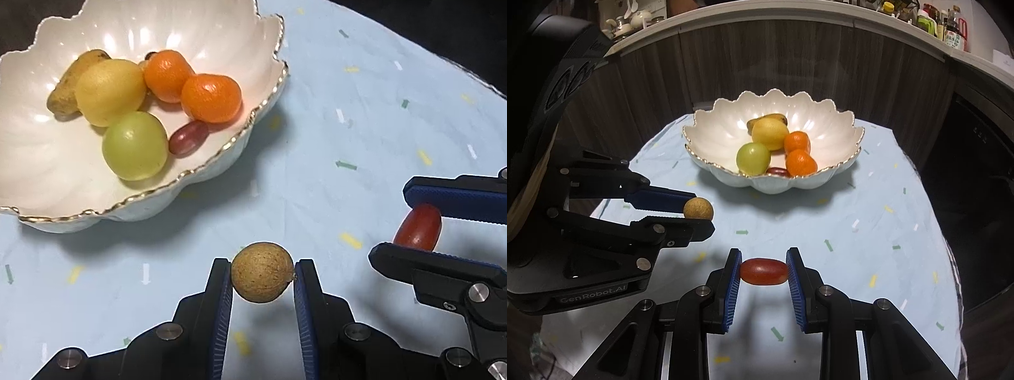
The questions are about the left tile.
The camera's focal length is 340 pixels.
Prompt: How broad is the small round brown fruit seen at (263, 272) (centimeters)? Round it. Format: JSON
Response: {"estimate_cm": 2}

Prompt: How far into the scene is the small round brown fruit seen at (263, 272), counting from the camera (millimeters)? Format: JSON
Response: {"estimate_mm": 109}

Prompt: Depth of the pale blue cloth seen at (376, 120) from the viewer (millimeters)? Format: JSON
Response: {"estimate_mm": 264}

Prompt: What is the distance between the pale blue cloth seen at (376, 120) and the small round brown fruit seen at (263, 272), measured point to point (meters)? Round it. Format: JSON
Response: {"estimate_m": 0.20}

